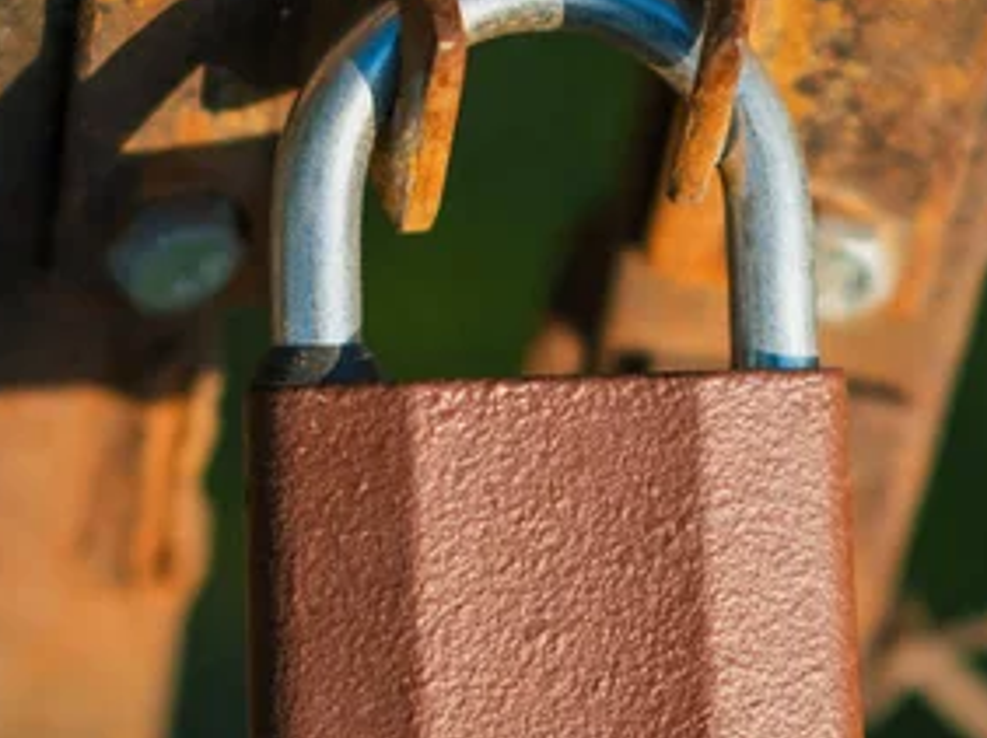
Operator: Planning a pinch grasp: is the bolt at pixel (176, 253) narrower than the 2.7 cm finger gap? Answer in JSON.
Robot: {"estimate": true}
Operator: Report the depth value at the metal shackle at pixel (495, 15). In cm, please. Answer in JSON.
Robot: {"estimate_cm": 34.3}
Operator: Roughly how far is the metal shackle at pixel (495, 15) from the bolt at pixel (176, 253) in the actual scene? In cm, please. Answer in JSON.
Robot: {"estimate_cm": 5.4}
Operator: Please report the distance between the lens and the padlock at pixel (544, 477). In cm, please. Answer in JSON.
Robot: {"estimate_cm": 34.7}
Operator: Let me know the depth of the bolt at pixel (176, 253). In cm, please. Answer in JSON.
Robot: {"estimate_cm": 37.3}
